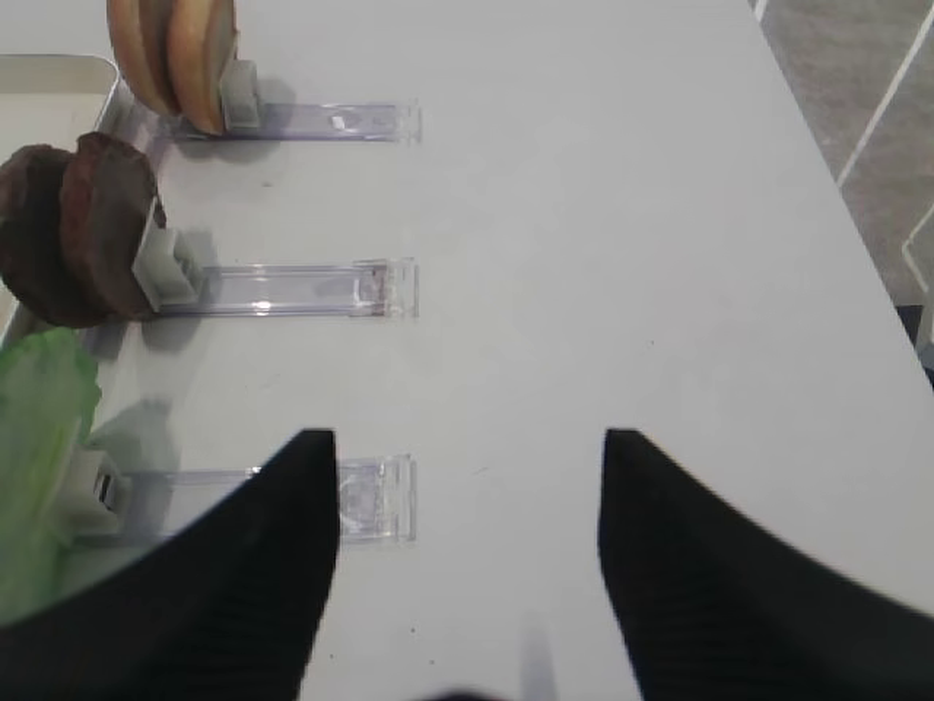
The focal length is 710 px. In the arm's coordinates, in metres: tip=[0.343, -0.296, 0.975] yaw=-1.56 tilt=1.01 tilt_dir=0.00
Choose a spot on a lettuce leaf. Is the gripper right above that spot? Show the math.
Lettuce leaf: pixel (35, 451)
Going straight down, the gripper lands at: (461, 692)
Error right in the picture ≈ -0.161 m
Error up in the picture ≈ 0.072 m
Picture right, in the arm's axes = (cos(yaw), sin(yaw)) = (cos(-1.56), sin(-1.56)) = (0.011, -1.000)
Picture up, in the arm's axes = (-sin(yaw), cos(yaw)) = (1.000, 0.011)
Move = error right · picture right + error up · picture up = -0.161 · (0.011, -1.000) + 0.072 · (1.000, 0.011) = (0.070, 0.162) m
Target = tip + move = (0.343, -0.296) + (0.070, 0.162) = (0.413, -0.134) m
Length of the move = √(0.070² + 0.162²) = 0.176 m
Lined up (within 0.02 m)? 0.176 ≥ 0.02, so no
